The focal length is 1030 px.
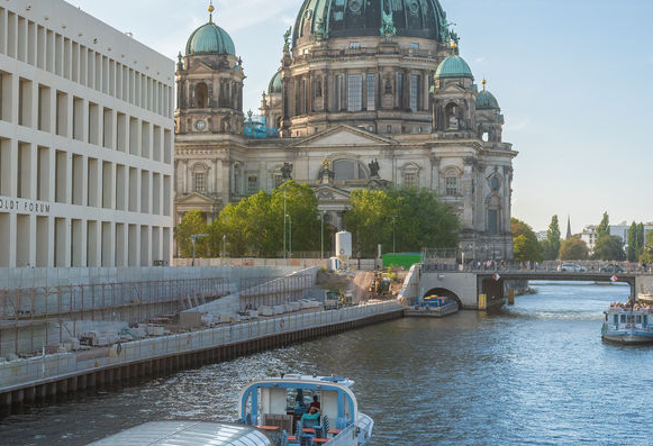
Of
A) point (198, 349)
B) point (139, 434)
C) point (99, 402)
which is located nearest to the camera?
point (139, 434)

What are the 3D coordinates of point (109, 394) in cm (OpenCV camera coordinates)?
(-1059, 839, 4972)

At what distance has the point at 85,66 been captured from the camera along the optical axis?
7743cm

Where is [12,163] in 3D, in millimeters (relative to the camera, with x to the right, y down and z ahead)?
(-20571, -3897, 66831)

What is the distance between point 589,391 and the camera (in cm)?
5600

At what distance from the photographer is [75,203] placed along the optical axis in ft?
251

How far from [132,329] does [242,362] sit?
7.55 metres

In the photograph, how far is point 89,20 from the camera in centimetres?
7753

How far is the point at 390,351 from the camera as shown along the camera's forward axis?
76454mm

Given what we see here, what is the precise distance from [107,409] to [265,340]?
109 ft

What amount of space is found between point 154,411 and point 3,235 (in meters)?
26.9

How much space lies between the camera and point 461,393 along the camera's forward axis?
5377cm

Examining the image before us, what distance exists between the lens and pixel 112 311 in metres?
70.5

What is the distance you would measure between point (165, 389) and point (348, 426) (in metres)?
20.6

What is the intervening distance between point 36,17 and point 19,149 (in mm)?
9143

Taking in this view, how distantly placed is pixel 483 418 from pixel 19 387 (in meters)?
20.5

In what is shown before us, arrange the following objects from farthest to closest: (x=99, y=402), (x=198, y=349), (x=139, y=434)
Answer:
(x=198, y=349) > (x=99, y=402) > (x=139, y=434)

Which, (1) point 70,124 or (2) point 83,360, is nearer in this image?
(2) point 83,360

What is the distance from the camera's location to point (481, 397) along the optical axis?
52.7 meters

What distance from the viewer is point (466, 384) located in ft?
188

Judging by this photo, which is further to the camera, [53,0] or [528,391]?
[53,0]

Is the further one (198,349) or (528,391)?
(198,349)

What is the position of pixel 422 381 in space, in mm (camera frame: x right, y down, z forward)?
(5358, 8981, 58720)
